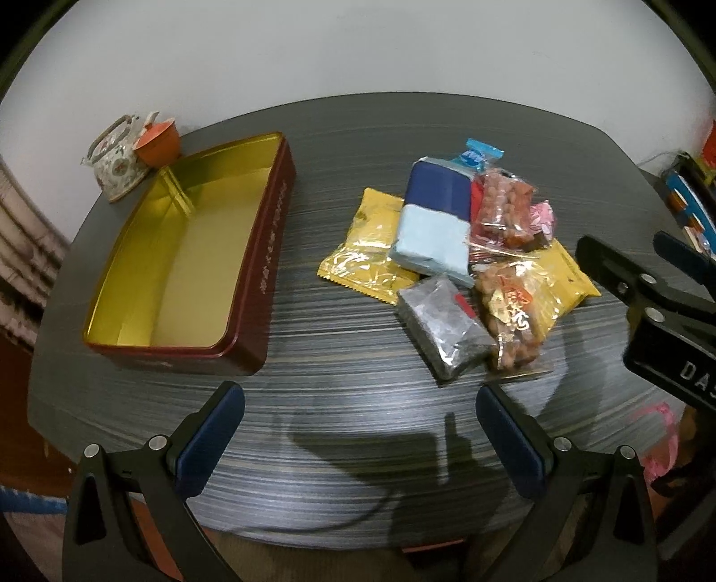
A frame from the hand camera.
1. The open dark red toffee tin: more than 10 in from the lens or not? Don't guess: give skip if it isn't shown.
no
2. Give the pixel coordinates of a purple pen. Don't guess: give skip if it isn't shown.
skip
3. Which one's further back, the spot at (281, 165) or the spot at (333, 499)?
the spot at (281, 165)
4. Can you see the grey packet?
yes
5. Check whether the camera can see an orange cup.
yes
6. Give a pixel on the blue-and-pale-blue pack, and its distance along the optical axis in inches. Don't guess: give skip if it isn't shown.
(434, 223), 7 in
